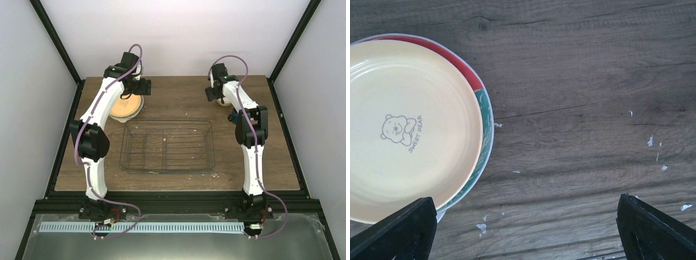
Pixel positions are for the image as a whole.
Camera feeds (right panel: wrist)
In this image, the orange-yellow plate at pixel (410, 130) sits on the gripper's left.
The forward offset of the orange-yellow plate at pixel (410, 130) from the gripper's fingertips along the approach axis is 157 millimeters.
